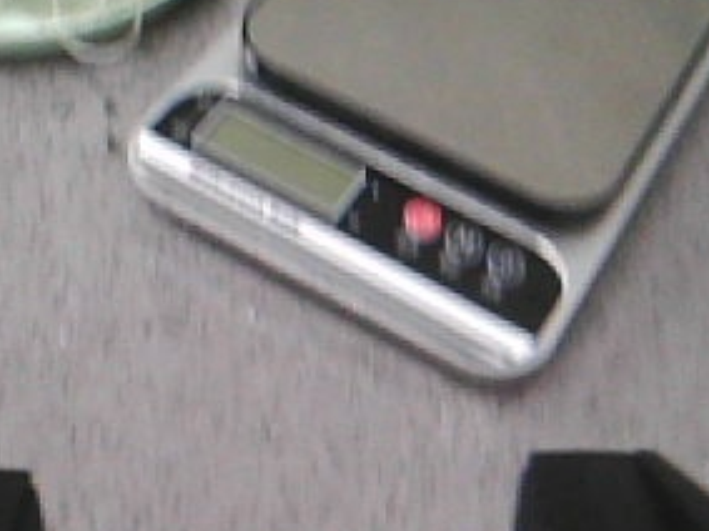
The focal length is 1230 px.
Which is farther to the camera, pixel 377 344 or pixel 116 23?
pixel 116 23

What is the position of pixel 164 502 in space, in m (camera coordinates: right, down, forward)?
(-0.054, 0.067, 0.348)

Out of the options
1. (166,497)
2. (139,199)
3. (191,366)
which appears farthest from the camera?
(139,199)

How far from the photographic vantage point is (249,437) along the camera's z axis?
1.193 feet

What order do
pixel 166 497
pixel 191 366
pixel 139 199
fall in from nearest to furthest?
pixel 166 497 → pixel 191 366 → pixel 139 199

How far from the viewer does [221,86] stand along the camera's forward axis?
0.41 meters

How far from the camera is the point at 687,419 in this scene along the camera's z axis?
15.37 inches

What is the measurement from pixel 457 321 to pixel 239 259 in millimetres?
75

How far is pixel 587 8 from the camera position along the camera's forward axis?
432mm

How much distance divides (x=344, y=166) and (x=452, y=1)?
0.249ft

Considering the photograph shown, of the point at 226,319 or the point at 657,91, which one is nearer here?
the point at 226,319

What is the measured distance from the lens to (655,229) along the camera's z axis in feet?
1.41

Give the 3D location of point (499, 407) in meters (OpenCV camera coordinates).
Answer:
(0.044, 0.043, 0.382)

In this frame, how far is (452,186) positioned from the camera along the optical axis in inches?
15.59

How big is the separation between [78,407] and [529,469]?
0.27 metres

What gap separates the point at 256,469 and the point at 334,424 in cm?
2.8

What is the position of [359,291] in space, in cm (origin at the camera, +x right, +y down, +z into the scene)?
(0.1, 0.8, 37.6)

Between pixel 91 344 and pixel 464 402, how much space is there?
11.5cm

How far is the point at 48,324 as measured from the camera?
1.224ft

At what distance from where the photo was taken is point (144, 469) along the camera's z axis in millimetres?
352

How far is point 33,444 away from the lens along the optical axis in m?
0.35
